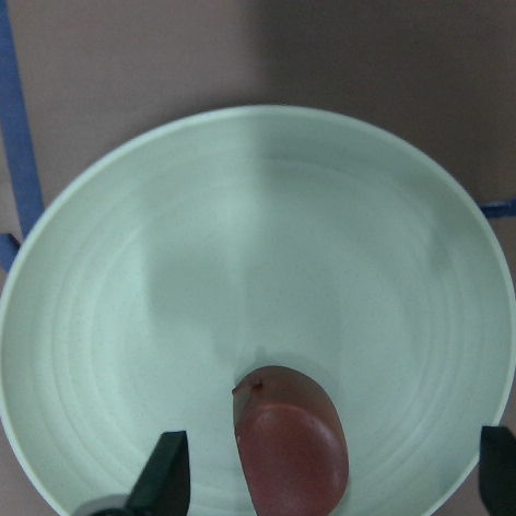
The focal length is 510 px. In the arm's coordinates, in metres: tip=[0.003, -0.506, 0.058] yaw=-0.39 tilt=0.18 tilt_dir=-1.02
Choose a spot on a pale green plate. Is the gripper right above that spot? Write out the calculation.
Pale green plate: pixel (241, 239)
Going straight down, the gripper lands at: (313, 399)
Gap right in the picture ≈ -0.024 m
Gap up in the picture ≈ 0.057 m
Picture right, in the arm's axes = (cos(yaw), sin(yaw)) = (cos(-0.39), sin(-0.39)) = (0.925, -0.380)
Picture up, in the arm's axes = (-sin(yaw), cos(yaw)) = (0.380, 0.925)
Move = gap right * picture right + gap up * picture up = -0.024 * (0.925, -0.380) + 0.057 * (0.380, 0.925) = (-0.001, 0.062) m
New position = tip + move = (0.003, -0.506) + (-0.001, 0.062) = (0.002, -0.444) m
Length of the move = sqrt((-0.001)^2 + 0.062^2) = 0.062 m
Lined up (within 0.02 m)? 0.062 >= 0.02, so no
